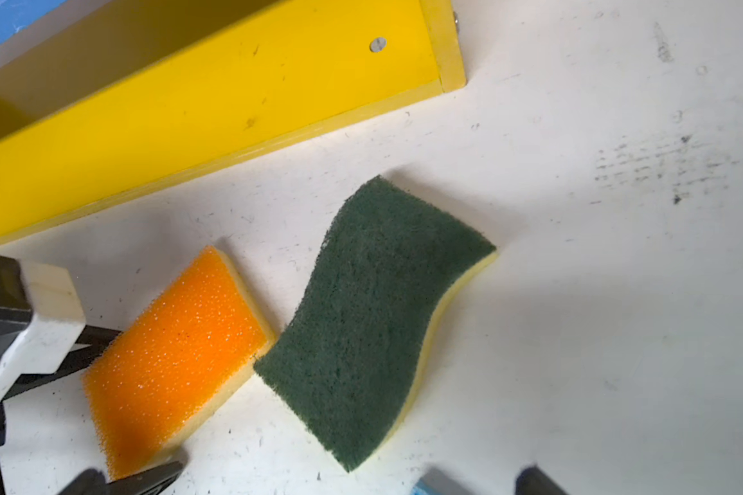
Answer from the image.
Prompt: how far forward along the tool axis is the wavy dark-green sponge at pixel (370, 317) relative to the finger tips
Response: 3.9 in

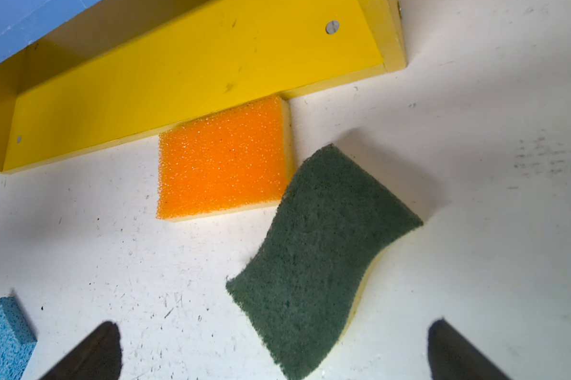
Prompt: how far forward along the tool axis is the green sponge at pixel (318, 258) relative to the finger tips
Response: 3.0 in

